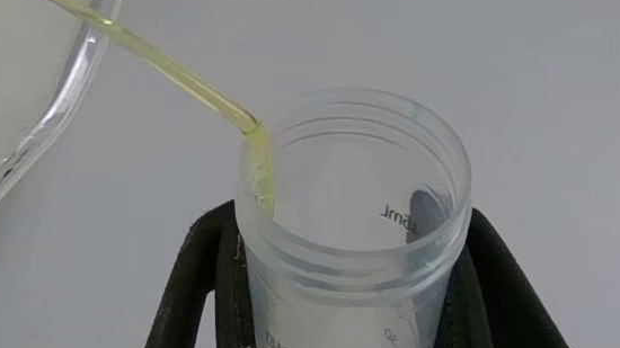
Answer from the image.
1. Tell me whether the spot at <618, 330> is closer to the camera than the spot at <269, 291>.
no
2. Please report the distance between the lens and the spot at <466, 337>. Answer in a sentence.
From the lens, the spot at <466, 337> is about 0.133 m away.
3. Say the depth of the spot at <11, 312>. Answer in a sentence.
The spot at <11, 312> has a depth from the camera of 0.336 m.
4. Report the point-to-point distance between the spot at <618, 330> and the spot at <599, 167>. Answer in a sentence.
Measured in 3D, the distance from the spot at <618, 330> to the spot at <599, 167> is 0.082 m.
